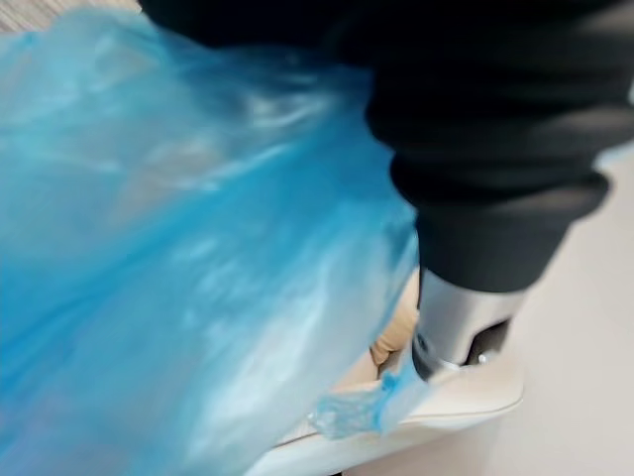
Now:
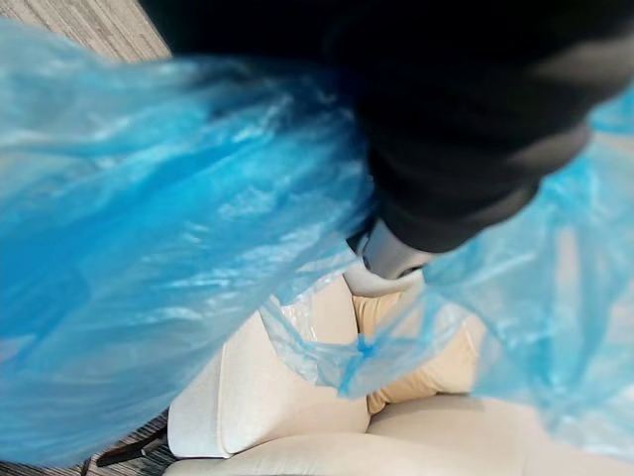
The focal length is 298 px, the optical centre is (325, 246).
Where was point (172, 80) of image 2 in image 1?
moved
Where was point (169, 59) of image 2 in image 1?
moved
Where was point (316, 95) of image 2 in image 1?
moved
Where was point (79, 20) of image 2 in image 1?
out of view
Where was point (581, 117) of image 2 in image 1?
on the gripper
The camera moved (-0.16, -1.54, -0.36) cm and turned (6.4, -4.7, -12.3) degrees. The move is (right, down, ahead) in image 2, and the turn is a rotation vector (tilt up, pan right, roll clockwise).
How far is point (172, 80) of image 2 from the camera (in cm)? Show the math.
In image 1: it moved, so can't triangulate
Depth ≈ 6.6 cm
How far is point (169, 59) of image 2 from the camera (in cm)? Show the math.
In image 1: it moved, so can't triangulate
Depth ≈ 7.0 cm
